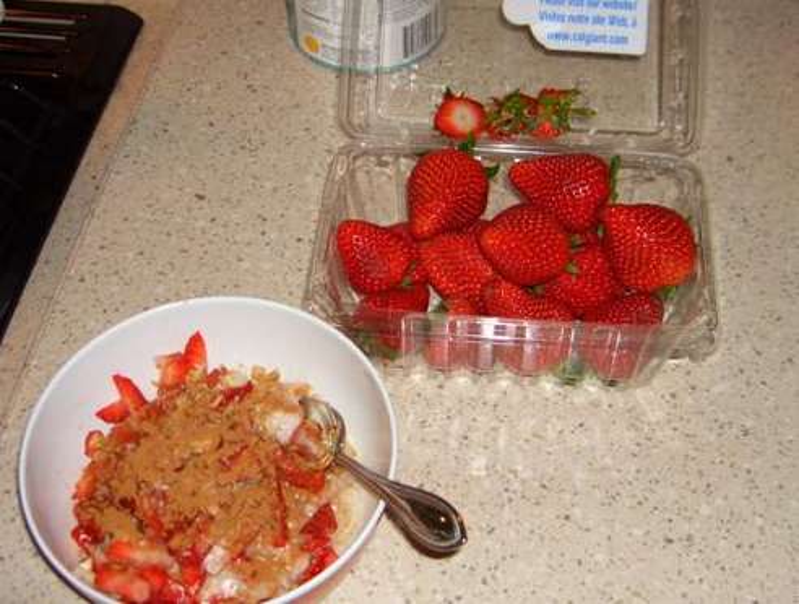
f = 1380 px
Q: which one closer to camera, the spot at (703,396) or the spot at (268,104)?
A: The spot at (703,396).
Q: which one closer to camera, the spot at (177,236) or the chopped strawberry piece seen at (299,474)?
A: The chopped strawberry piece seen at (299,474).
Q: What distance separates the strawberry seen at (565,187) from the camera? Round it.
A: 64 centimeters.
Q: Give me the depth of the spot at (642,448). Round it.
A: 61 centimeters.
